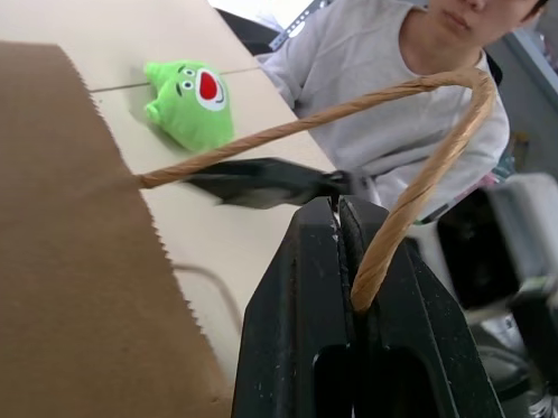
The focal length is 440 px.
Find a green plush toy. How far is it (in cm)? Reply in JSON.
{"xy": [189, 108], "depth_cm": 39.8}
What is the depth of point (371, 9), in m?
0.830
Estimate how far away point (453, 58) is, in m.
0.761
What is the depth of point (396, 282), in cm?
6.5
